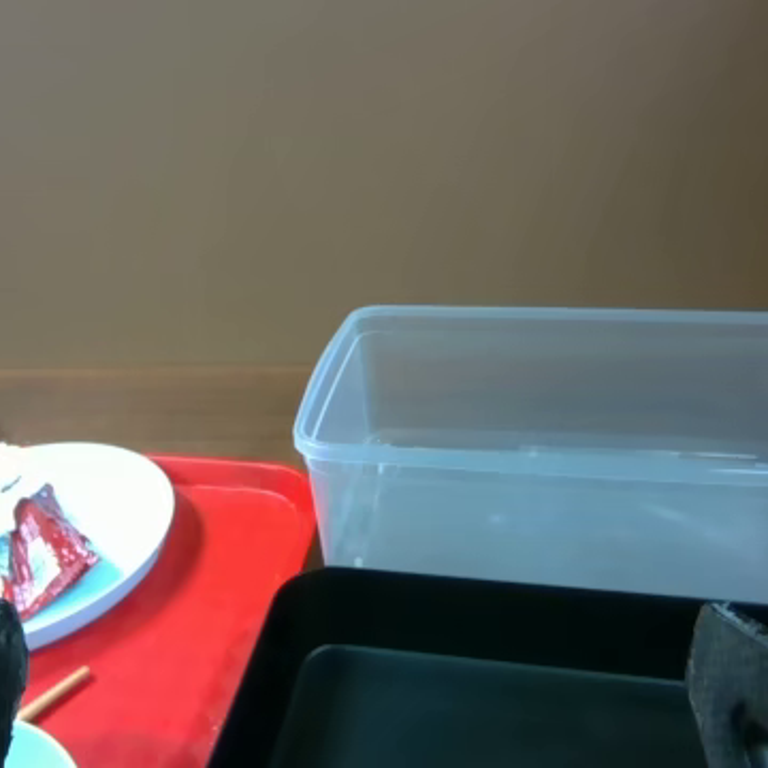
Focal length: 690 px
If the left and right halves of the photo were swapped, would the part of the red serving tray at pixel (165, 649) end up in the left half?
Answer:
No
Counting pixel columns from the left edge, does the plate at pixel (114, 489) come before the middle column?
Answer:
Yes
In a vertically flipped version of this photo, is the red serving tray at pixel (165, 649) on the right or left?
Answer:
Left
